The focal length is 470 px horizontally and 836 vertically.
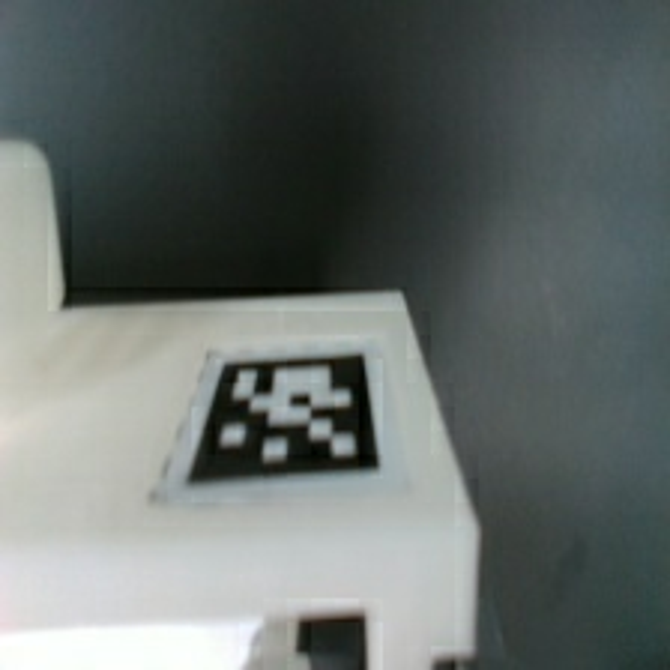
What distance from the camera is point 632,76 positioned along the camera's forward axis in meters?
0.108

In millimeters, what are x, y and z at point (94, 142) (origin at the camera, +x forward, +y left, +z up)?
(97, 50, 22)

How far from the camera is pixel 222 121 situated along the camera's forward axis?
10.0 cm

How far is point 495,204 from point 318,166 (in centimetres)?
4.1

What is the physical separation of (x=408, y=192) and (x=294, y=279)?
0.092 ft

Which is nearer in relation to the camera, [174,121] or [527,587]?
[174,121]

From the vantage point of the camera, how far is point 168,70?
0.097m

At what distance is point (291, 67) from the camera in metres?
0.100

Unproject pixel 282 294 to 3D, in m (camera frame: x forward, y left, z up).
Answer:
(0.108, 0.013, 0.005)

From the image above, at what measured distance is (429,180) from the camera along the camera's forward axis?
107 millimetres

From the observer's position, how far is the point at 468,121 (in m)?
0.106

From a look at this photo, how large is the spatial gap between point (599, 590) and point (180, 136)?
12.8 centimetres

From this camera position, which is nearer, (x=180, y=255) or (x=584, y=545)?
(x=180, y=255)

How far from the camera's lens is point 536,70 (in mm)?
106

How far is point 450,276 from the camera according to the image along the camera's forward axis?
0.112 metres

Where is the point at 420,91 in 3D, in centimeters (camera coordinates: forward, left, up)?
(10.3, -1.8, 2.9)

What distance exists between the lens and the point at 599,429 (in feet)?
0.405

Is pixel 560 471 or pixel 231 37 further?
pixel 560 471

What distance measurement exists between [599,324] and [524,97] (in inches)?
1.52

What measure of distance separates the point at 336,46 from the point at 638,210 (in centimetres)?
7.6

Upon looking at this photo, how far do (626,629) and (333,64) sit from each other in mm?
121
